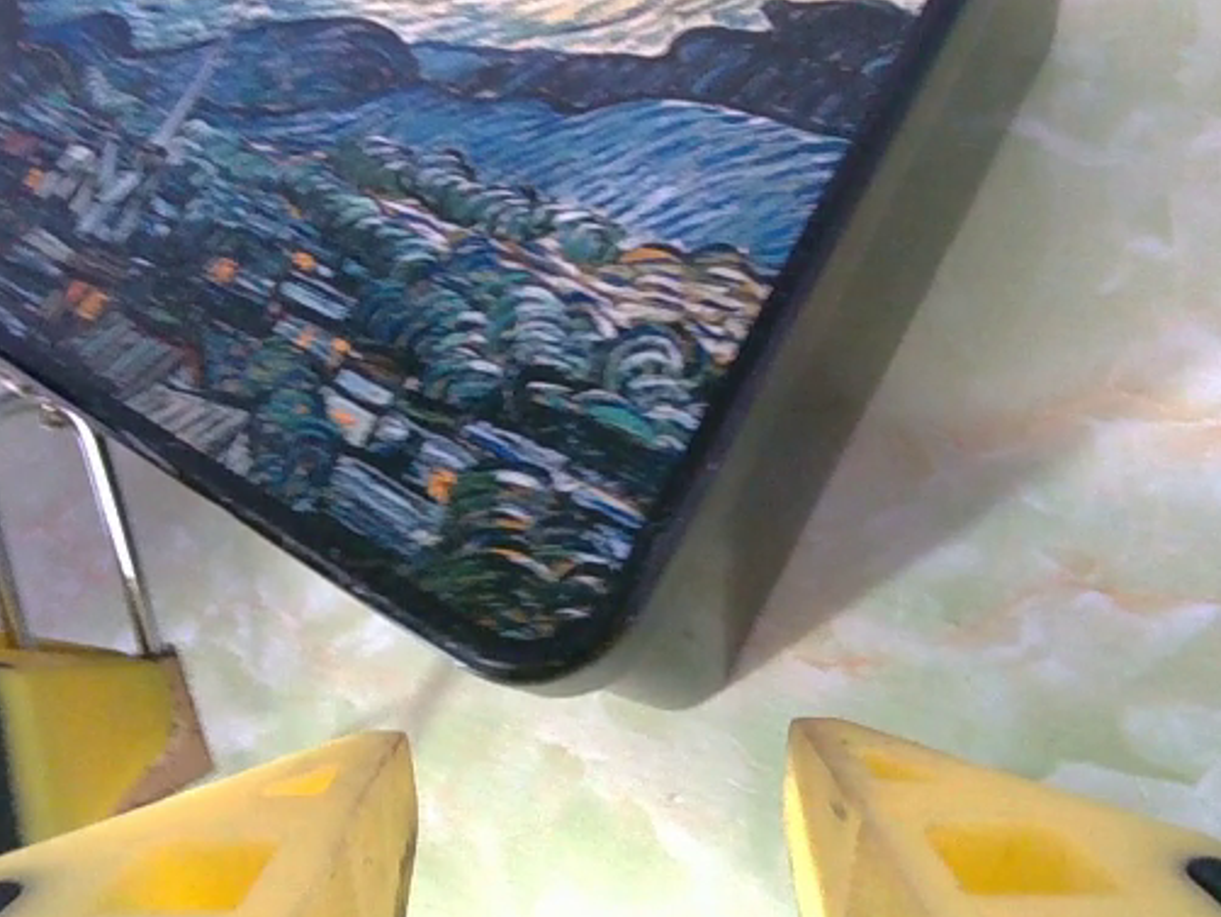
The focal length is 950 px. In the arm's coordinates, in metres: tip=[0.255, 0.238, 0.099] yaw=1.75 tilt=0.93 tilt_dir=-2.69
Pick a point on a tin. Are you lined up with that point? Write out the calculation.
Tin: at (404, 181)
Spot straight below the gripper: (769, 805)
Error right in the image ≈ -0.025 m
Error up in the image ≈ 0.079 m
Image right, in the arm's axes = (cos(yaw), sin(yaw)) = (cos(1.75), sin(1.75)) = (-0.178, 0.984)
Image up, in the arm's axes = (-sin(yaw), cos(yaw)) = (-0.984, -0.178)
Move = error right · image right + error up · image up = -0.025 · (-0.178, 0.984) + 0.079 · (-0.984, -0.178) = (-0.073, -0.039) m
New position = tip + move = (0.255, 0.238) + (-0.073, -0.039) = (0.182, 0.199) m
Length of the move = √((-0.073)² + (-0.039)²) = 0.083 m
Lined up (within 0.02 m)? 0.083 ≥ 0.02, so no
